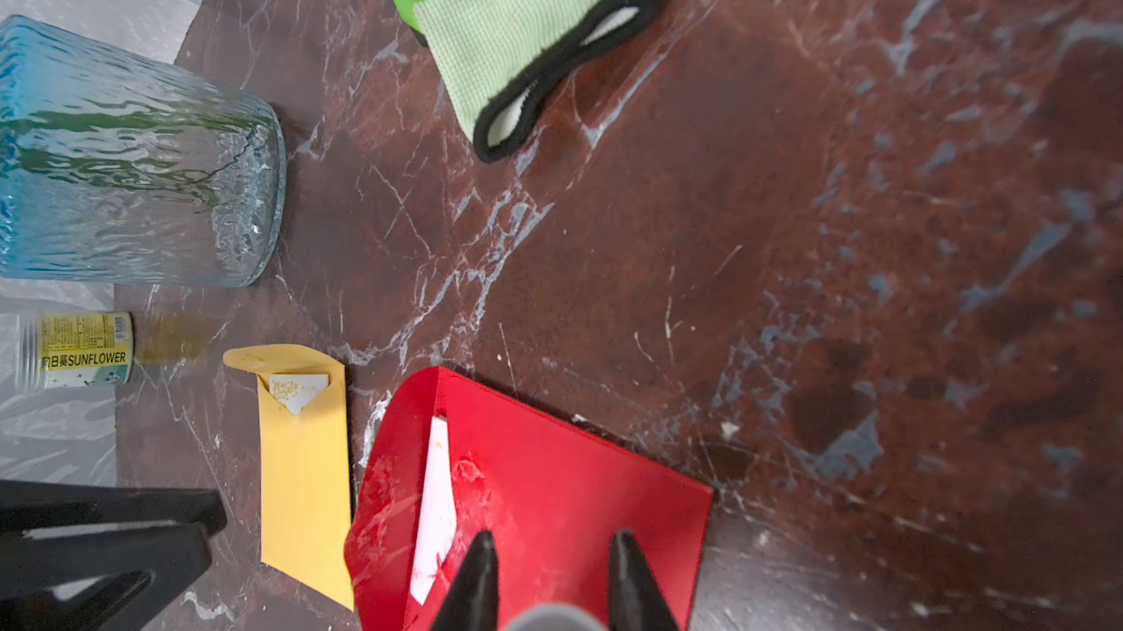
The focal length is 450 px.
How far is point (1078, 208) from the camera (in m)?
0.081
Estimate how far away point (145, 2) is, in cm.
43.4
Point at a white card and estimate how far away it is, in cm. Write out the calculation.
Pixel: (436, 503)
Endpoints: (428, 596), (448, 441)
Apparent size = sqrt((448 - 428)^2 + (596 - 441)^2) = 156 px
Physical size ≈ 6.2 cm
Distance = focal length * physical size / apparent size = 450 * 6.2 / 156 = 17.9 cm
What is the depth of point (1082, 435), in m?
0.080
